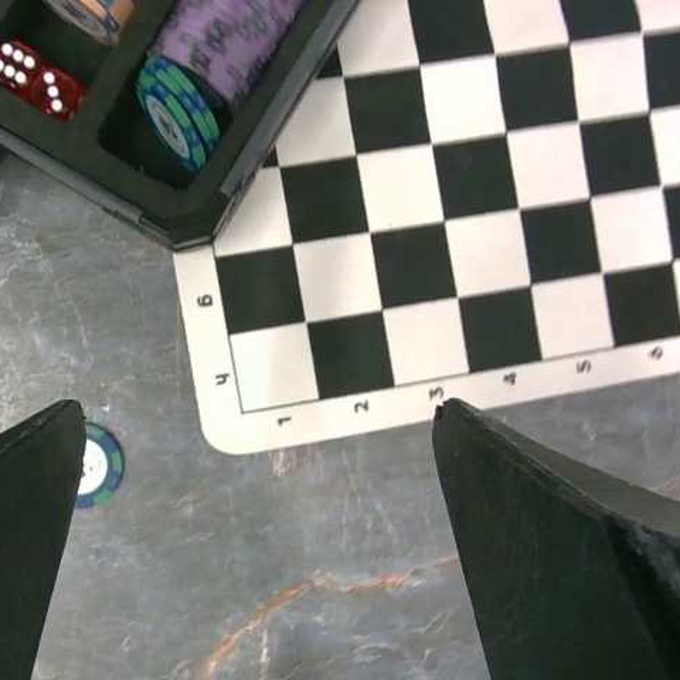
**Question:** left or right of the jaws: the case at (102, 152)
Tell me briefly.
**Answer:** Easy: left.

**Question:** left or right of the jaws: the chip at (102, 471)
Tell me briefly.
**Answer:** Easy: left.

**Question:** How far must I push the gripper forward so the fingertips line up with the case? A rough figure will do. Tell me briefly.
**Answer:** Estimated 0.12 m.

